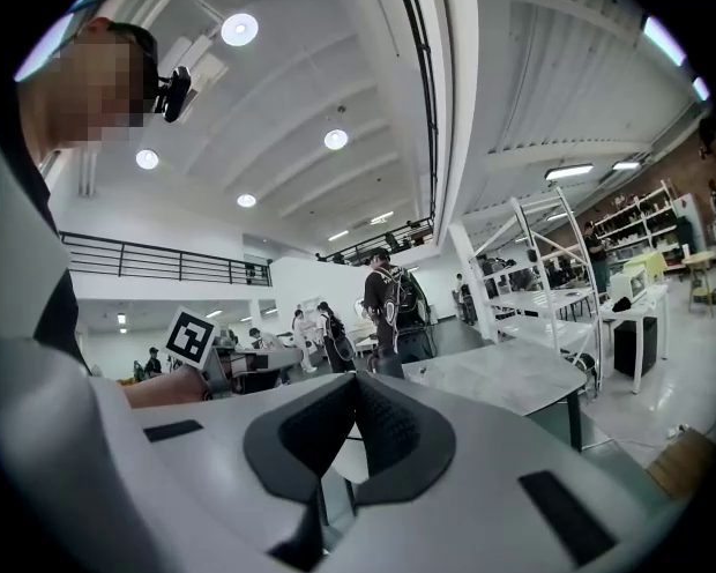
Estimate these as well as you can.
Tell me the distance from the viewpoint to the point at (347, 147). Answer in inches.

184.2 in

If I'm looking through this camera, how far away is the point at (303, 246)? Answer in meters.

8.295 m

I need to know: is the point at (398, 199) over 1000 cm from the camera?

no

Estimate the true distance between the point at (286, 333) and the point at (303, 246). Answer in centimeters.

472.2 cm

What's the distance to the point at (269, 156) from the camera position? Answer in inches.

165.6 in

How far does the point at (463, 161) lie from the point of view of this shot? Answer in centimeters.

147.8 cm

